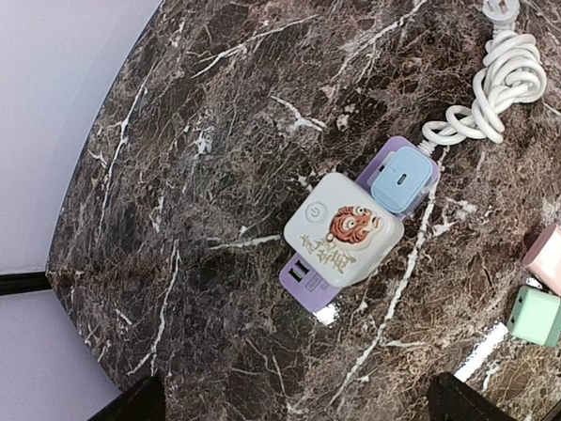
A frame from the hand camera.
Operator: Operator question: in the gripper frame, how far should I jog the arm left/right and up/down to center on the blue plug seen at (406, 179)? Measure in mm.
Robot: right by 69, up by 35
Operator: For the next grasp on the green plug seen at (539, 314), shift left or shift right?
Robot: right
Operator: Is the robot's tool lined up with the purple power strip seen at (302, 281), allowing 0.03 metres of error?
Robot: no
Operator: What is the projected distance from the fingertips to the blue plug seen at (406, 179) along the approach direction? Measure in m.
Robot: 0.13
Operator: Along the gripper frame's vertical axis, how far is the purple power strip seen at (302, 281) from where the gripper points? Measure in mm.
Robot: down by 63
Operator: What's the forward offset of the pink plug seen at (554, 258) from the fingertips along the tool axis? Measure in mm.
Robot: 102
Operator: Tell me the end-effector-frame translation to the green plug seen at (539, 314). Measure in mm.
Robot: right by 189, down by 54, forward by 88
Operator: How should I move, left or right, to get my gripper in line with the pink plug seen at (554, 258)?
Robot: right
